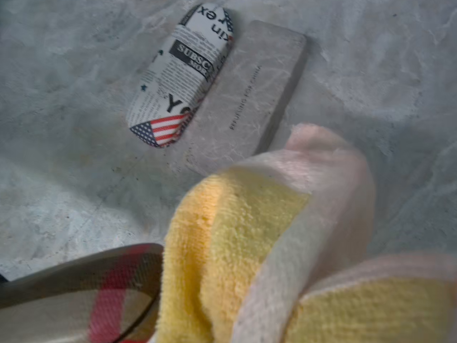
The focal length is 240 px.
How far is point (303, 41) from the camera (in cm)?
24.3
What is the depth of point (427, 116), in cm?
24.6
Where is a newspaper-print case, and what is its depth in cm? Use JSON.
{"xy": [183, 74], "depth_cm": 26.2}
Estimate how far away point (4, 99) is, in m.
0.34
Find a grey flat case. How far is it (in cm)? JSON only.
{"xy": [246, 94], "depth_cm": 24.4}
